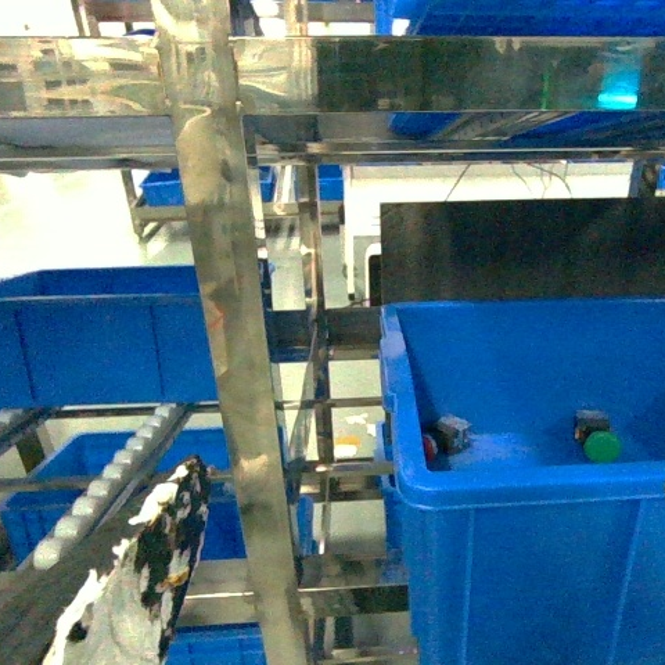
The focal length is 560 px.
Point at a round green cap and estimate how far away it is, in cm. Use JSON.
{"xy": [601, 446], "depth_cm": 59.7}
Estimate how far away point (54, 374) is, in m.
0.798
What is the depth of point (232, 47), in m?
0.272
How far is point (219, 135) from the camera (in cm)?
28.9
